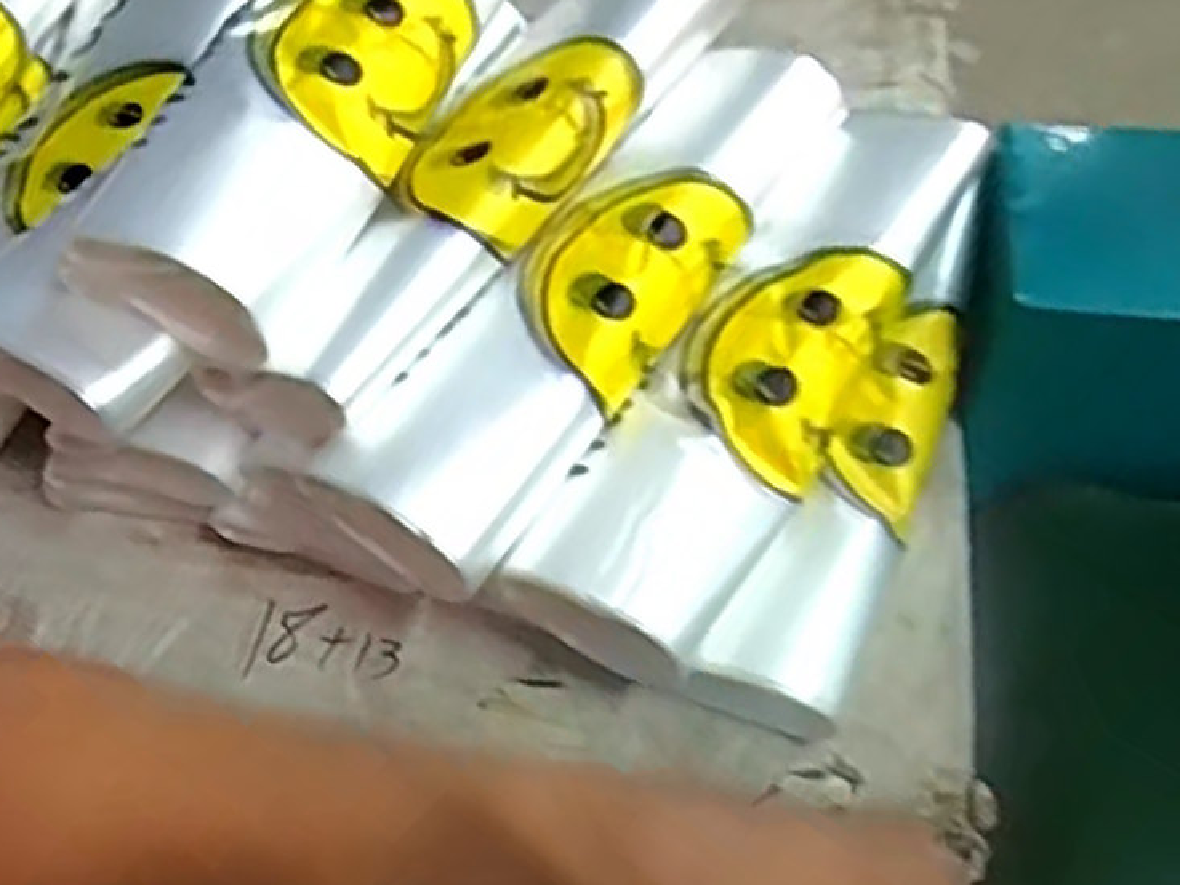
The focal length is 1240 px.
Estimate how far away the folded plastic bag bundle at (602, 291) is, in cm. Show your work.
Edges: (833, 78), (367, 565)
Real size ~ 29.0 cm
Apparent size = sqrt((833 - 367)**2 + (565 - 78)**2) = 674 px
Depth = focal length * real size / apparent size = 1240 * 29.0 / 674 = 53.4 cm
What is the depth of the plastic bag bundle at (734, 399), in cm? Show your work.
Edges: (943, 120), (575, 654)
Real size ~ 28.1 cm
Apparent size = sqrt((943 - 575)**2 + (654 - 120)**2) = 649 px
Depth = focal length * real size / apparent size = 1240 * 28.1 / 649 = 53.7 cm
